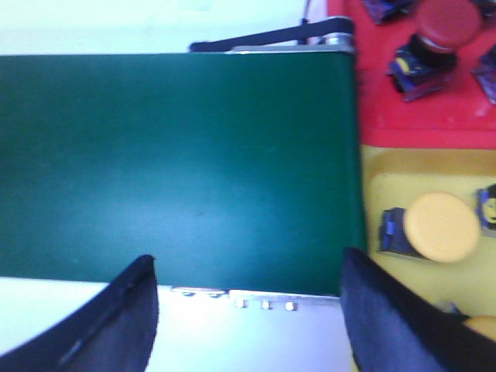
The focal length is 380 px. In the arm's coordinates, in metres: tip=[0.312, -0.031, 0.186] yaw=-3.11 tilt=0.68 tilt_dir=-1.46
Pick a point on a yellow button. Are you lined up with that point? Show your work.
Yellow button: pixel (442, 225)
Where the gripper would land, going straight down: (267, 291)
Gap right in the image ≈ 0.094 m
Gap up in the image ≈ 0.032 m
Image right, in the arm's axes = (cos(yaw), sin(yaw)) = (cos(-3.11), sin(-3.11)) = (-1.000, -0.032)
Image up, in the arm's axes = (-sin(yaw), cos(yaw)) = (0.032, -1.000)
Move = gap right × image right + gap up × image up = 0.094 × (-1.000, -0.032) + 0.032 × (0.032, -1.000) = (-0.093, -0.035) m
Target = tip + move = (0.312, -0.031) + (-0.093, -0.035) = (0.219, -0.066) m
Distance to move = √((-0.093)² + (-0.035)²) = 0.099 m
Lined up (within 0.02 m)? 0.099 ≥ 0.02, so no
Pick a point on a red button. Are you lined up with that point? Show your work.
Red button: pixel (448, 22)
Where the gripper would land, going straight down: (267, 291)
Gap right in the image ≈ 0.117 m
Gap up in the image ≈ 0.155 m
Image right, in the arm's axes = (cos(yaw), sin(yaw)) = (cos(-3.11), sin(-3.11)) = (-1.000, -0.032)
Image up, in the arm's axes = (-sin(yaw), cos(yaw)) = (0.032, -1.000)
Move = gap right × image right + gap up × image up = 0.117 × (-1.000, -0.032) + 0.155 × (0.032, -1.000) = (-0.112, -0.159) m
Target = tip + move = (0.312, -0.031) + (-0.112, -0.159) = (0.200, -0.190) m
Distance to move = √((-0.112)² + (-0.159)²) = 0.194 m
Lined up (within 0.02 m)? 0.194 ≥ 0.02, so no
